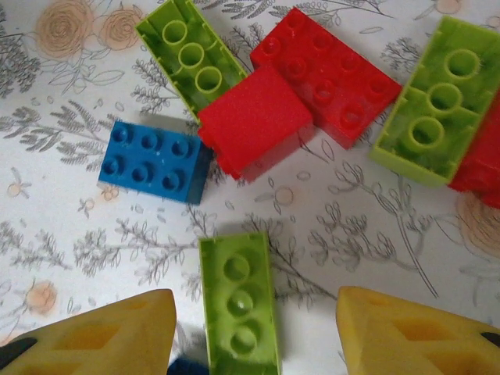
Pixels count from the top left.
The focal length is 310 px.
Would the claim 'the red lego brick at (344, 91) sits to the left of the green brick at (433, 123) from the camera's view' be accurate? yes
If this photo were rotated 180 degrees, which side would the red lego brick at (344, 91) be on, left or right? left
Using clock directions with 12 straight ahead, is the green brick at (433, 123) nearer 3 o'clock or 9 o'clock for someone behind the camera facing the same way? 3 o'clock
